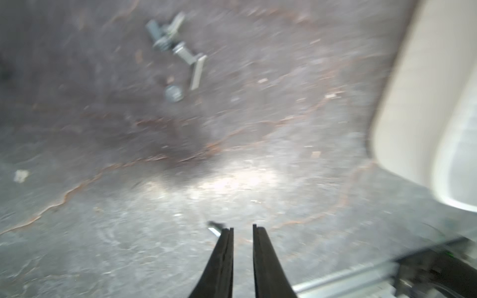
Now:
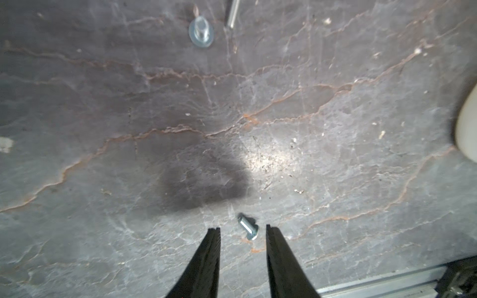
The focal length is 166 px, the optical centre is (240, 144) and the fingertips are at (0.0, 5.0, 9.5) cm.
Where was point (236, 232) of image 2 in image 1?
[206, 239]
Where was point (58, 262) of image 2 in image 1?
[51, 275]
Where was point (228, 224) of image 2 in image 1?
[200, 232]
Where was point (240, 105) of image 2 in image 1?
[205, 138]
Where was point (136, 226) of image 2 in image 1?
[121, 237]
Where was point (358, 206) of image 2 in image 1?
[308, 212]
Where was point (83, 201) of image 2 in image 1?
[79, 218]
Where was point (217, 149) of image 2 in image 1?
[188, 171]
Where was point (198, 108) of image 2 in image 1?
[173, 142]
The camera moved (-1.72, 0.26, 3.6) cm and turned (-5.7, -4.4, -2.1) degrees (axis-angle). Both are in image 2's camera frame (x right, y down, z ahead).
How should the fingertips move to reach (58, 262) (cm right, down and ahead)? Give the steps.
Match in image 1: (51, 275)
Lens distortion: small
With the camera's turn undone = (51, 275) rotated by (5.7, 4.4, 2.1) degrees = (85, 236)
Disparity in x = 85 − 58 = 27 px
Pixels from centre = 85 − 240 = -155 px
Depth = (focal length × move right − pixels from centre × move ahead) / disparity = (166 × (-1.72) − (-155) × 3.6) / 27 = (-285.52 − (-558)) / 27 = 272.48 / 27 = 10.1 cm
Right of the camera ≈ -11.1 cm
Down from the camera ≈ 6.7 cm
Offset = (right, down, depth) − fingertips = (-11.1, 6.7, 10.1) − (0.0, 5.0, 9.5) = (-11.1, 1.7, 0.6) cm
Would closing now pinch that exact spot? no
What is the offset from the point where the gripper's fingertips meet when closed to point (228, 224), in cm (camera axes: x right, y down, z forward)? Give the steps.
Match in image 1: (200, 232)
Lens distortion: small
With the camera's turn undone = (200, 232) rotated by (5.7, 4.4, 2.1) degrees = (212, 210)
Disparity in x = 212 − 228 = -16 px
Pixels from centre = 212 − 240 = -28 px
Depth = (focal length × move right − pixels from centre × move ahead) / disparity = (166 × (-1.72) − (-28) × 3.6) / (-16) = (-285.52 − (-100.8)) / (-16) = -184.72 / (-16) = 11.5 cm
Right of the camera ≈ -0.8 cm
Down from the camera ≈ 5.2 cm
Offset = (right, down, depth) − fingertips = (-0.8, 5.2, 11.5) − (0.0, 5.0, 9.5) = (-0.8, 0.2, 2.0) cm
Would closing now pinch that exact spot? no
